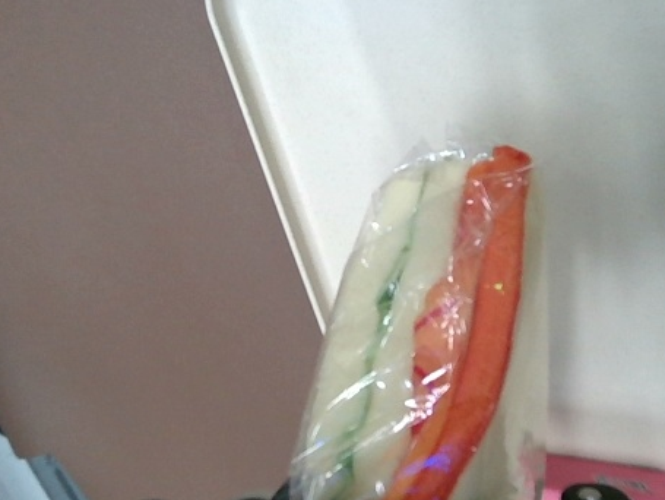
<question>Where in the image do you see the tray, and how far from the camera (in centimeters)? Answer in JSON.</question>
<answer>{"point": [652, 211], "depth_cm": 24.8}</answer>
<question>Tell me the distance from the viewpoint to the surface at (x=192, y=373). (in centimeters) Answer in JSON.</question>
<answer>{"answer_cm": 36.2}</answer>
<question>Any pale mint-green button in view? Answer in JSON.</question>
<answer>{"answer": false}</answer>
